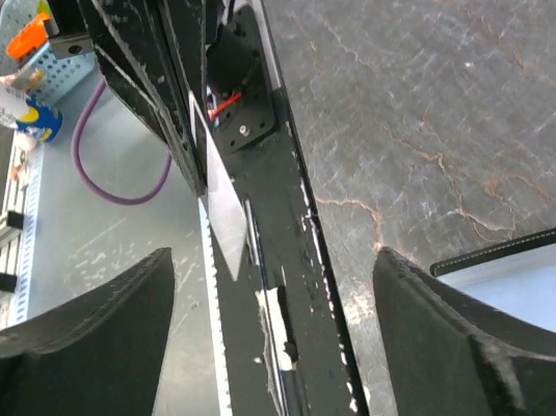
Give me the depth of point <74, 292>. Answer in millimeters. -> Estimated at 575 mm.
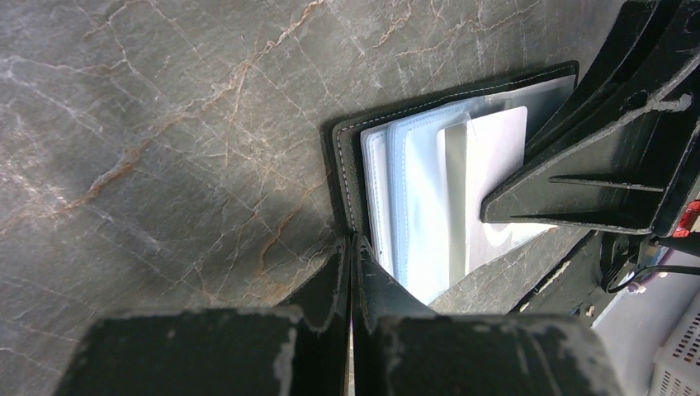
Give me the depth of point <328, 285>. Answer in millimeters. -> Estimated at 92 mm.
